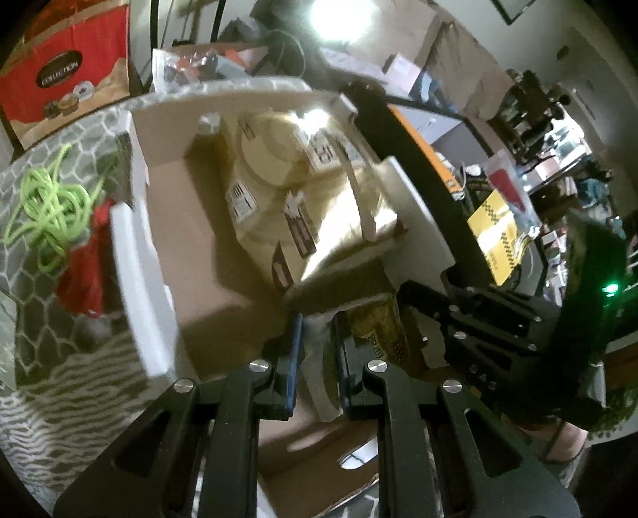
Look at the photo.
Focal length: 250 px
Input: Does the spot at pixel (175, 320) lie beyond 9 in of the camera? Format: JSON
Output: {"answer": false}
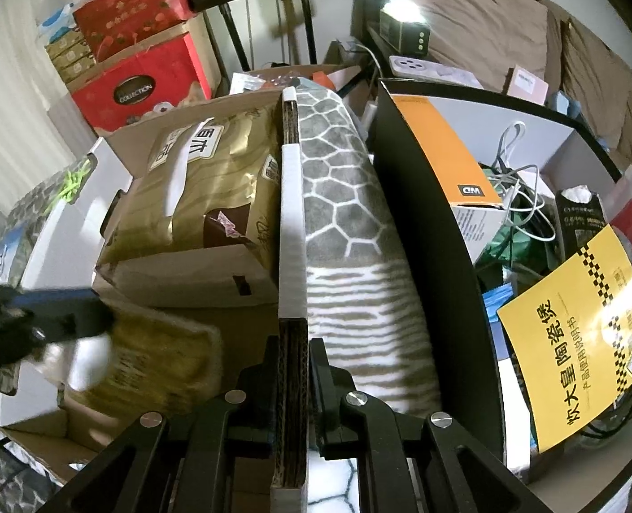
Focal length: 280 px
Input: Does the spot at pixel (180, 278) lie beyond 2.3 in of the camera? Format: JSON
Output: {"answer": true}
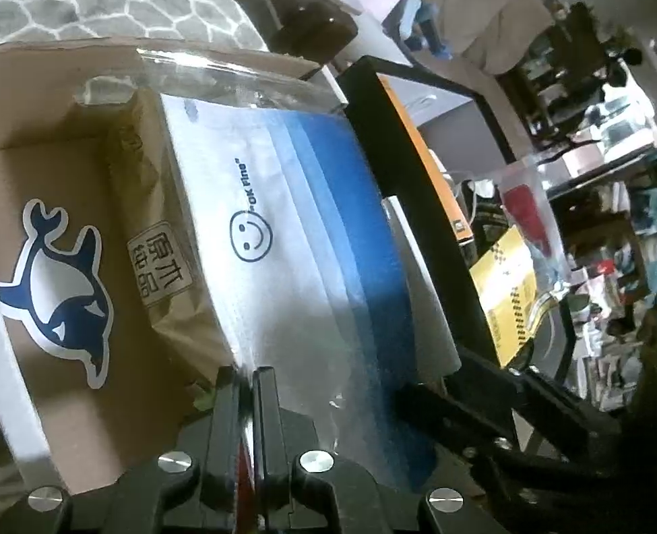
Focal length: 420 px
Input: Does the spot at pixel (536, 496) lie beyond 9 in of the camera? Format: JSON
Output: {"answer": false}
